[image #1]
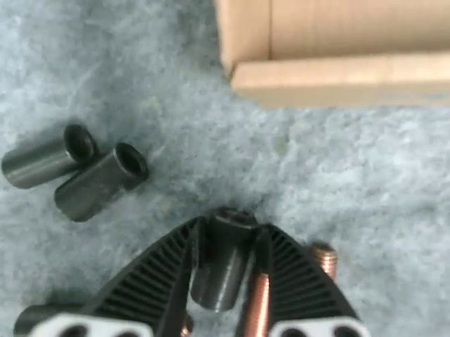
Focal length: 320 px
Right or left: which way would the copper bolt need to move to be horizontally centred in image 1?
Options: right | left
left
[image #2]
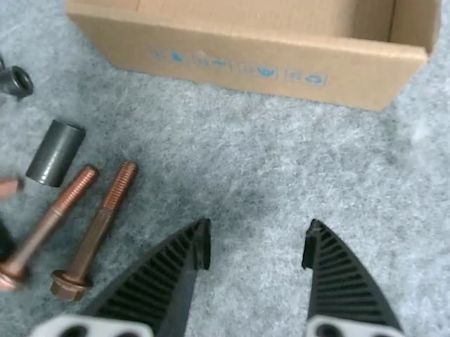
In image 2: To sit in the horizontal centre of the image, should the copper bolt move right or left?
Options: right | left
right
